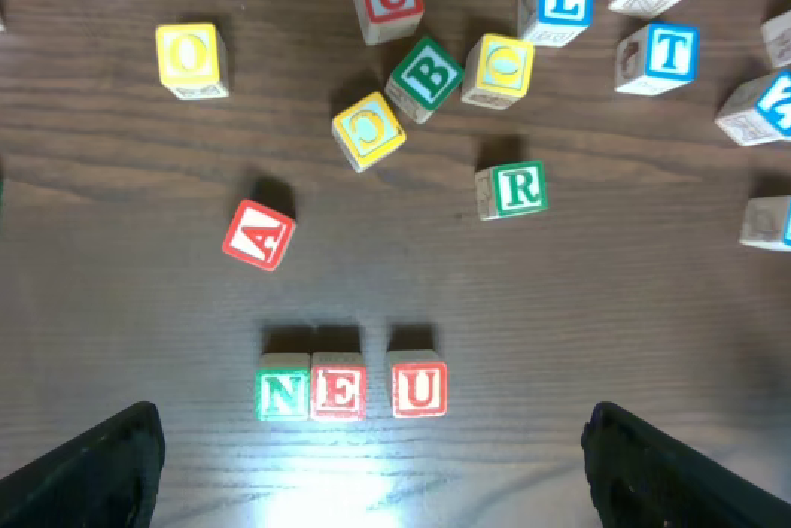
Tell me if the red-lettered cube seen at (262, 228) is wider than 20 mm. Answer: yes
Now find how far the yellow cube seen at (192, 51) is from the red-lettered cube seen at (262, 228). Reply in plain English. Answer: The real-world distance between the red-lettered cube seen at (262, 228) and the yellow cube seen at (192, 51) is approximately 96 mm.
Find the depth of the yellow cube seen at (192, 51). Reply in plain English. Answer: From the viewpoint of this photo, the yellow cube seen at (192, 51) is 244 mm away.
